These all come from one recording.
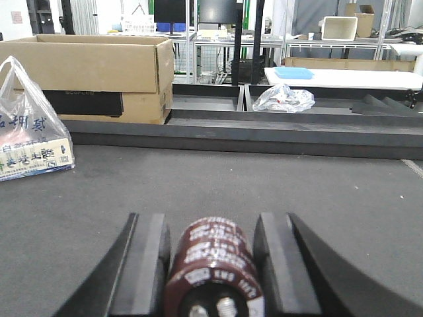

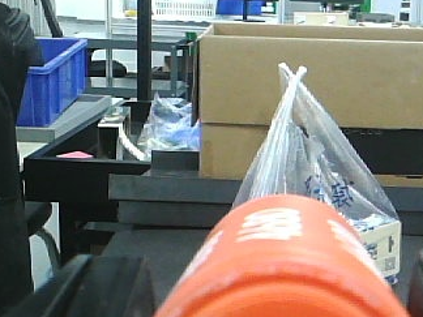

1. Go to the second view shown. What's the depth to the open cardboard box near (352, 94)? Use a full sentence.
The image puts the open cardboard box near (352, 94) at a depth of 89.5 centimeters.
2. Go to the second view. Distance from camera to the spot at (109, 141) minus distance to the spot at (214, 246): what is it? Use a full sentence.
The spot at (109, 141) is more remote from the camera than the spot at (214, 246) by 135.9 centimeters.
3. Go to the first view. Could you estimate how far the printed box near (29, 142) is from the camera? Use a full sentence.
The camera sees the printed box near (29, 142) at a depth of 77.3 centimeters.
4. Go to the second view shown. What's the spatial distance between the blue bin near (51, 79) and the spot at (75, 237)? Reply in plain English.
Straight-line distance, the blue bin near (51, 79) to the spot at (75, 237): 35.7 centimeters.
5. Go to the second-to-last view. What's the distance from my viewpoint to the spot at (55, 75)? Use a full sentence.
The z-distance from the camera to the spot at (55, 75) is 89.6 centimeters.
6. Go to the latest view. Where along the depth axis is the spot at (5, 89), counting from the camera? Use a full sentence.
The image puts the spot at (5, 89) at a depth of 104.7 centimeters.
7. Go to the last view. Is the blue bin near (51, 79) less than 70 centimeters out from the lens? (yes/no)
no
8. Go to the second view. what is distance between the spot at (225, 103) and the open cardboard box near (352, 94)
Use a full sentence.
The distance of the spot at (225, 103) from the open cardboard box near (352, 94) is about 18.0 centimeters.
